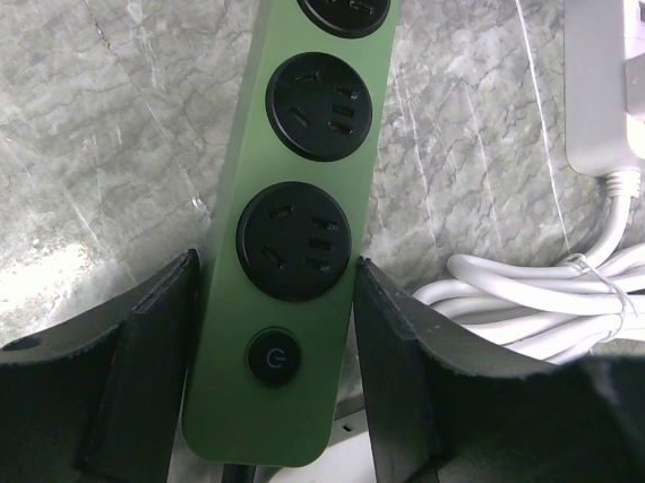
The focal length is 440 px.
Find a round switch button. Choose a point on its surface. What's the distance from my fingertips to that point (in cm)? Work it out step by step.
Where the fingertips would meet: pixel (277, 267), depth: about 14.9 cm
Round switch button: pixel (275, 355), depth: about 12.6 cm
Forward = object depth - fingertip depth = 12.6 - 14.9 = -2.3 cm
Right of the fingertips: about 0.0 cm
Down from the fingertips: about 2.2 cm
Straight-line distance = sqrt(forward^2 + right^2 + down^2) = sqrt((-2.3)^2 + 0.0^2 + 2.2^2) = 3.2 cm
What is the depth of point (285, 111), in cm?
13.1
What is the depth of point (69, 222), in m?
0.144
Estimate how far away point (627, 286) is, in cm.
18.1
